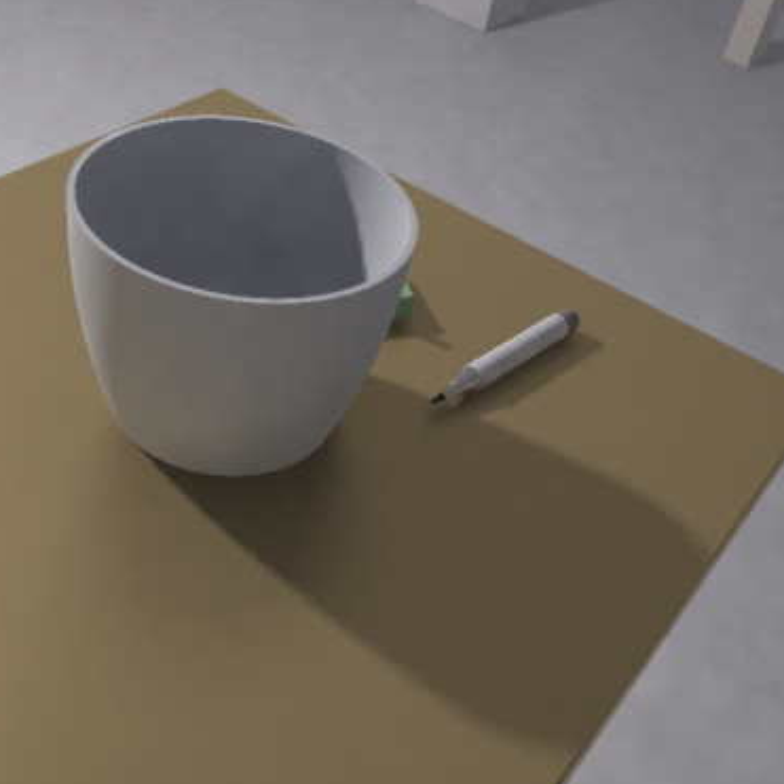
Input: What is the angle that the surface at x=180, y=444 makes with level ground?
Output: 73°.
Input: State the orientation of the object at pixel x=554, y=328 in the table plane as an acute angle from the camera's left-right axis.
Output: 48°.
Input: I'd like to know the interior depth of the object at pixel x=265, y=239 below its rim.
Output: 124 mm.
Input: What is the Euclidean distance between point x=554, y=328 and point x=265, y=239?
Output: 198 mm.
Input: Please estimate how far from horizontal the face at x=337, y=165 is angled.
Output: 89°.
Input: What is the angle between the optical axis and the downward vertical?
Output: 51°.
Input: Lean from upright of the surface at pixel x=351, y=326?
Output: 3°.
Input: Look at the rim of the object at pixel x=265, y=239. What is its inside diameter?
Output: 167 mm.
